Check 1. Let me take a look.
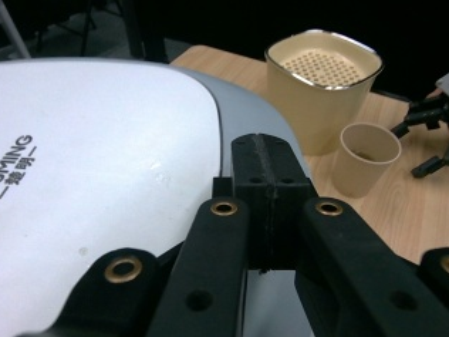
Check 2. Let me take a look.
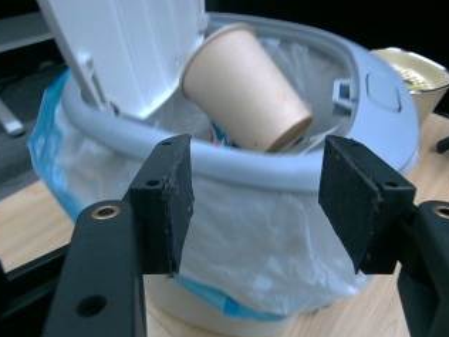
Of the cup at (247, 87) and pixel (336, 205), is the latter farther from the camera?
no
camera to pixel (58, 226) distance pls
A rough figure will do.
about 40 cm
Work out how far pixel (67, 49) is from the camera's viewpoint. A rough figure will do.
about 14 cm
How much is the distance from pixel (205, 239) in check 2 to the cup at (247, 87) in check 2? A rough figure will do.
about 11 cm
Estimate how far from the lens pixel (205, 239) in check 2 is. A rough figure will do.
about 15 cm
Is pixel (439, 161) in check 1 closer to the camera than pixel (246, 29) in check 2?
no
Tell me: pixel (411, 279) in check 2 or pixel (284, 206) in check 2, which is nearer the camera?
pixel (411, 279) in check 2
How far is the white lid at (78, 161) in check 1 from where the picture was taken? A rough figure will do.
about 12 cm
